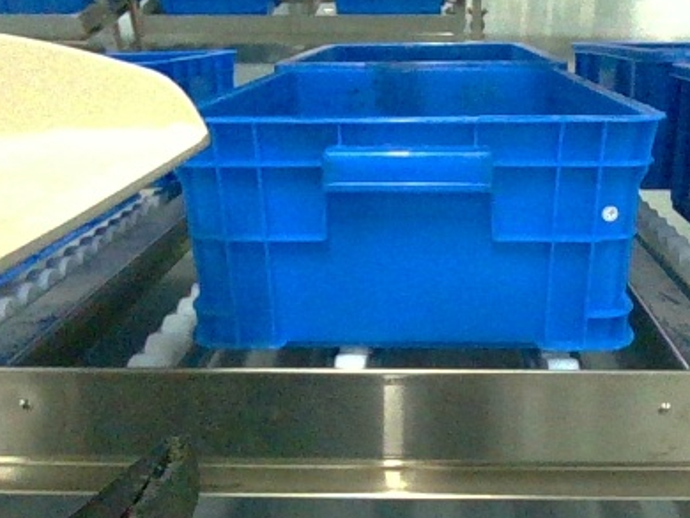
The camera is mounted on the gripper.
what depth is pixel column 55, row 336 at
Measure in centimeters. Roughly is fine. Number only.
55

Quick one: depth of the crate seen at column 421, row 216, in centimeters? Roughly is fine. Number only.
47

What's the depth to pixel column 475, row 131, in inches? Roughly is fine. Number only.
18

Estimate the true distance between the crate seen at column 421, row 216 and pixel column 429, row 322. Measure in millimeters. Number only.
80

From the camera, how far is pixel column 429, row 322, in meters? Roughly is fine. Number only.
0.50

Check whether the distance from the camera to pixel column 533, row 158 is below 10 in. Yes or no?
no

